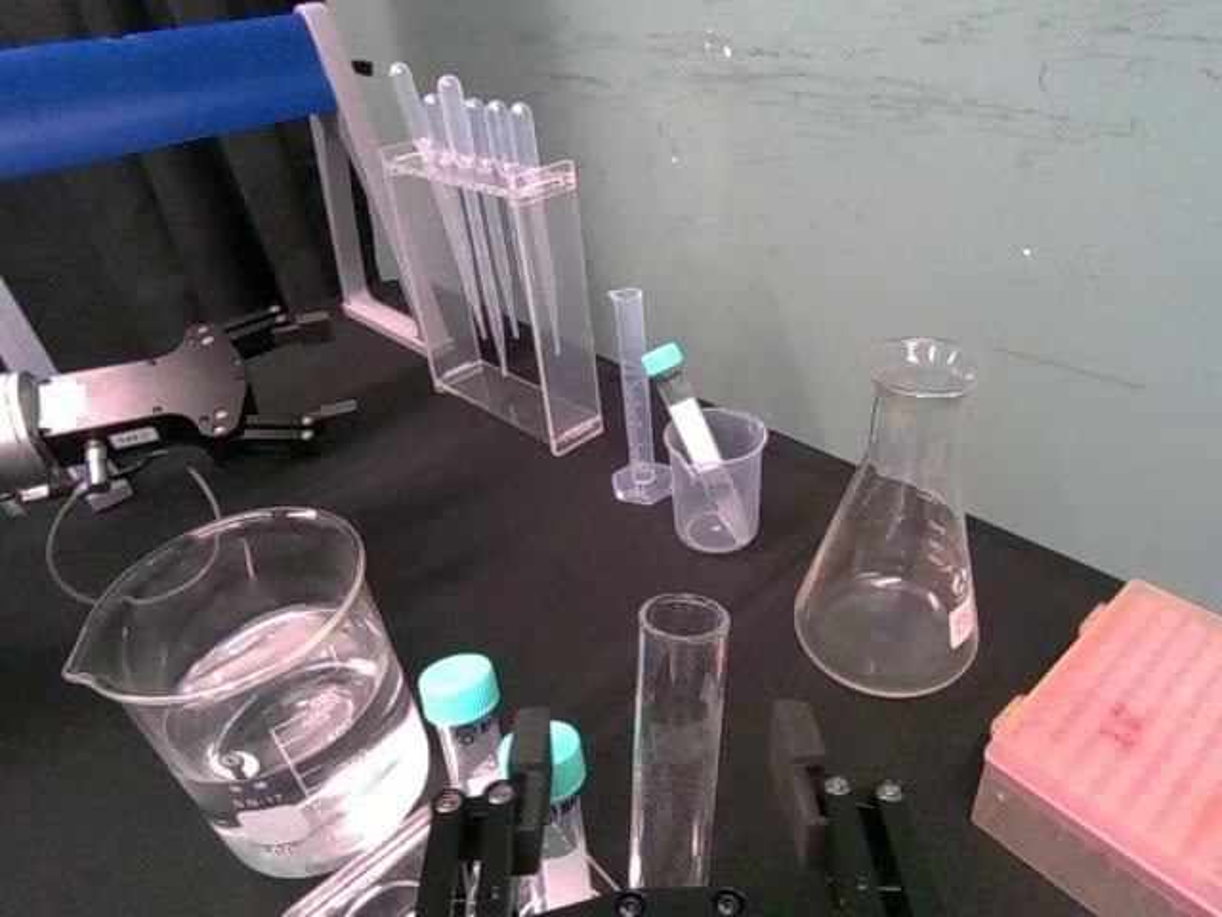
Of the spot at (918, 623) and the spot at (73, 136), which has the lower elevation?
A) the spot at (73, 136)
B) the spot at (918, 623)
B
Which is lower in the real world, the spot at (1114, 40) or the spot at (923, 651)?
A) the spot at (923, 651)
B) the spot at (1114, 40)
A
